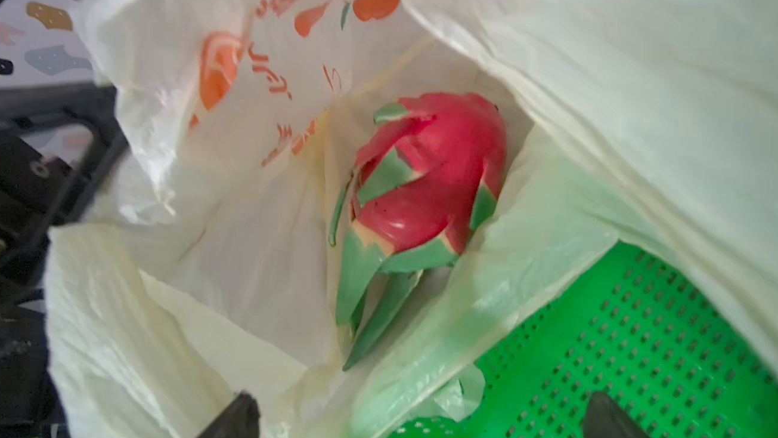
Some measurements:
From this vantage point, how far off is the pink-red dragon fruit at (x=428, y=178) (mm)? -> Approx. 231 mm
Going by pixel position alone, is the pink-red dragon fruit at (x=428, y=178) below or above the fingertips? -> Above
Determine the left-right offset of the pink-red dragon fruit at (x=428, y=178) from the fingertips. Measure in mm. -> Right 6 mm
